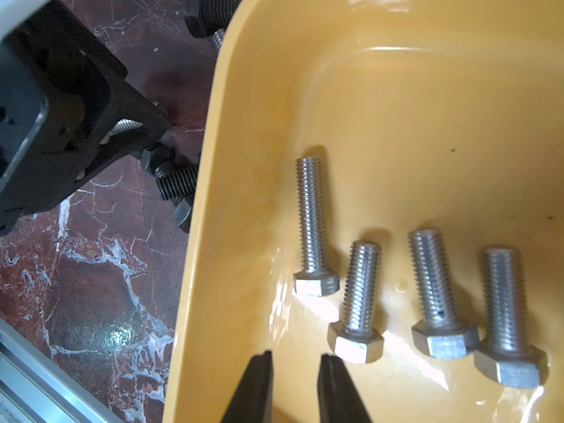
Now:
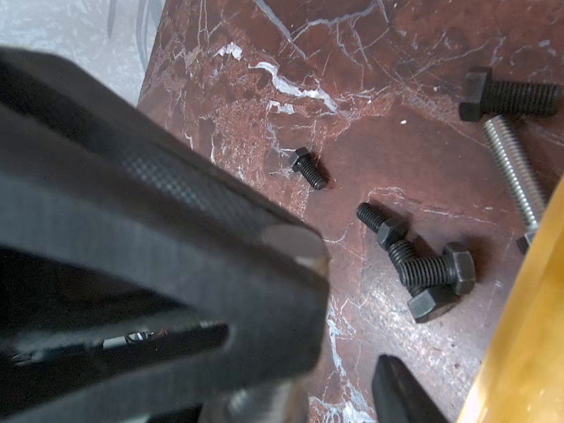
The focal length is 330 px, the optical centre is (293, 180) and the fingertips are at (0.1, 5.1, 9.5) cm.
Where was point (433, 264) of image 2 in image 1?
[189, 173]
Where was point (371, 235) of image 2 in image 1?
[140, 166]
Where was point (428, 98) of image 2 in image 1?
[172, 23]
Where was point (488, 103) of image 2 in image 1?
[207, 15]
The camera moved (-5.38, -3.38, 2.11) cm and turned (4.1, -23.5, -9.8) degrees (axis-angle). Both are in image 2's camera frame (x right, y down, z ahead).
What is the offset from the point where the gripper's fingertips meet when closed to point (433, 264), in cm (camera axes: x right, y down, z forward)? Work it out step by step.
Match in image 1: (189, 173)
Lens distortion: small
With the camera's turn undone = (189, 173) rotated by (-4.1, 23.5, 9.8) degrees = (328, 191)
Parallax in x = 328 - 433 = -105 px
Pixels from centre = 328 - 293 = 35 px
Depth = (focal length × move right - pixels from centre × move ahead) / parallax = (330 × (-5.38) - 35 × 2.11) / (-105) = (-1775.4 - 73.85) / (-105) = -1849.25 / (-105) = 17.6 cm
Right of the camera ≈ 7.5 cm
Down from the camera ≈ 4.2 cm
Offset = (right, down, depth) - fingertips = (7.5, 4.2, 17.6) - (0.1, 5.1, 9.5) = (7.4, -0.9, 8.1) cm
Between the fingers? no
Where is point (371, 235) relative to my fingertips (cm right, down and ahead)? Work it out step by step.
Match in image 1: (140, 166)
Lens distortion: small
With the camera's turn undone = (140, 166) rotated by (-4.1, 23.5, 9.8) degrees = (287, 178)
Parallax in x = 287 - 371 = -84 px
Pixels from centre = 287 - 293 = -6 px
Depth = (focal length × move right - pixels from centre × move ahead) / parallax = (330 × (-5.38) - (-6) × 2.11) / (-84) = (-1775.4 - (-12.66)) / (-84) = -1762.74 / (-84) = 21.0 cm
Right of the camera ≈ 5.0 cm
Down from the camera ≈ 3.3 cm
Offset = (right, down, depth) - fingertips = (5.0, 3.3, 21.0) - (0.1, 5.1, 9.5) = (4.9, -1.8, 11.5) cm
Between the fingers? no
